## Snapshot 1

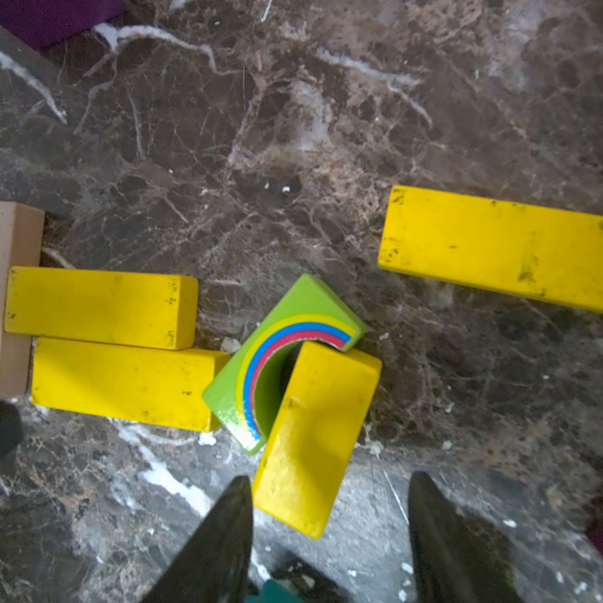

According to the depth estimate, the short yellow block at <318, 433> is 11.8cm from the camera.
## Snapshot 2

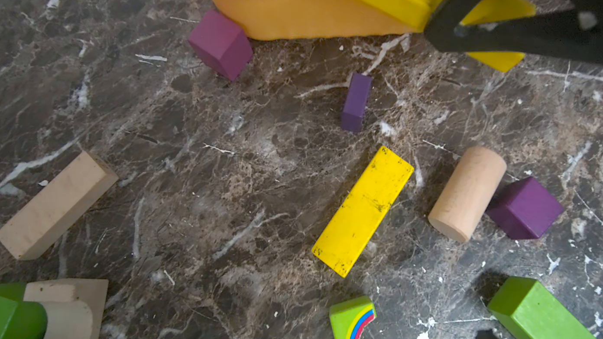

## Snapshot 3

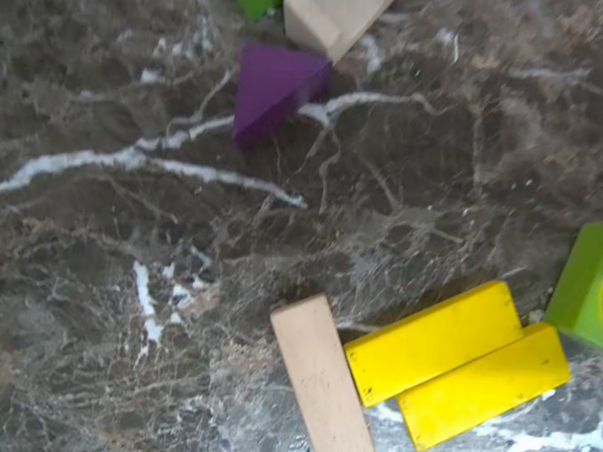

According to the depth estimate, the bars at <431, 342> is 20.5cm from the camera.
